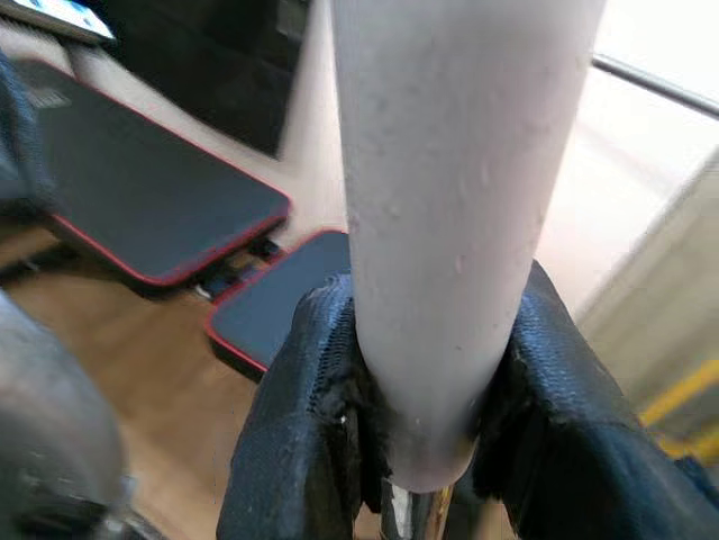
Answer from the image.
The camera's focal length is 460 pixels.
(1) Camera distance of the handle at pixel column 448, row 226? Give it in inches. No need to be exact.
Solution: Its depth is about 2 in.
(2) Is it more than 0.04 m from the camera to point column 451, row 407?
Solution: Yep.
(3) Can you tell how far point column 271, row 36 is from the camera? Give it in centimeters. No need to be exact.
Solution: I'd say 87 cm.
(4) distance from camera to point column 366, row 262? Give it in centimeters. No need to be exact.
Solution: I'd estimate 6 cm.
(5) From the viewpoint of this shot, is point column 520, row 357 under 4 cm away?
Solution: Nope.
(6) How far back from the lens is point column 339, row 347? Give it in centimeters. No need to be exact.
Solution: Roughly 7 cm from the viewpoint.
